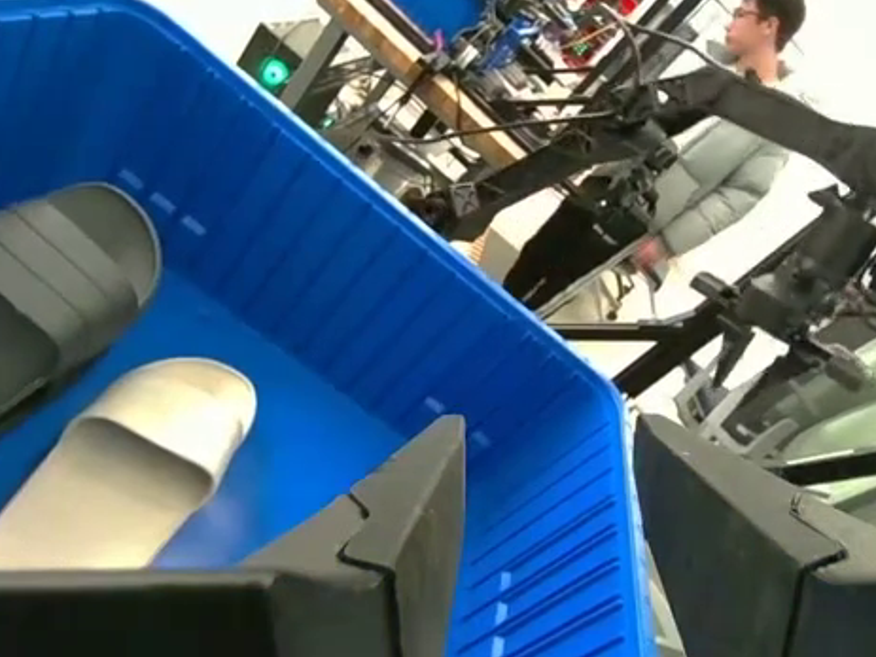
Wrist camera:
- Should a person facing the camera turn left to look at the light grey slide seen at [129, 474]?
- no
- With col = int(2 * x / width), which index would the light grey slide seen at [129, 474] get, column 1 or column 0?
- column 0
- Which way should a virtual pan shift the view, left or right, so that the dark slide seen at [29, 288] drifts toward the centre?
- left
